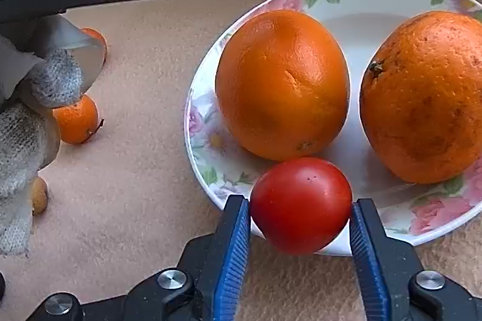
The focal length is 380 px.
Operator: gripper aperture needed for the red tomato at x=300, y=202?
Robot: Approx. 3.1 cm.
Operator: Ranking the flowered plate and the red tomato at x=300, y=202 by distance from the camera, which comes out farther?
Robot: The flowered plate.
